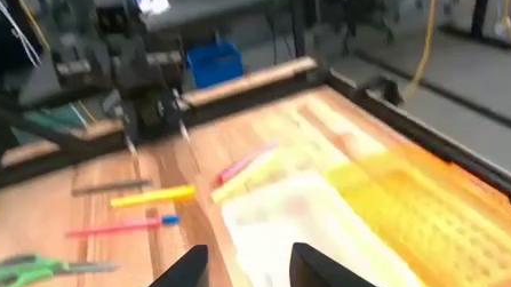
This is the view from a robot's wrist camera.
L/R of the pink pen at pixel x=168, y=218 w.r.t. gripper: left
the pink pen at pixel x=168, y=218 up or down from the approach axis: down
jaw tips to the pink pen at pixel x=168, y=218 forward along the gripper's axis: 37.8 centimeters
